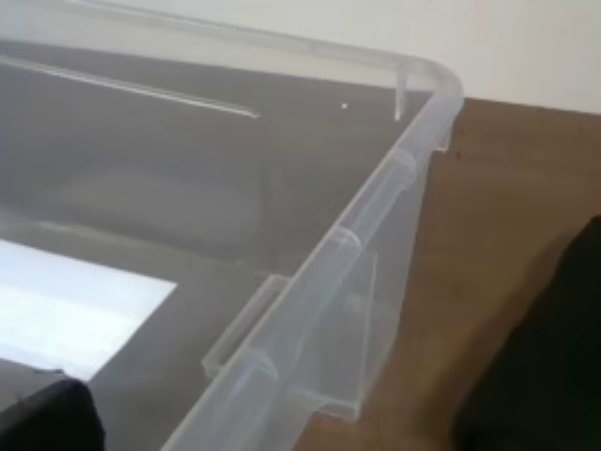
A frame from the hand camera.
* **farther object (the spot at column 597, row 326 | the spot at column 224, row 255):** The spot at column 224, row 255.
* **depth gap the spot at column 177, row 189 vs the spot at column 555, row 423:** 6.2 in.
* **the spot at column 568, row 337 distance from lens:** 11.6 in.
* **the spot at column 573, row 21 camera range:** 21.9 in.
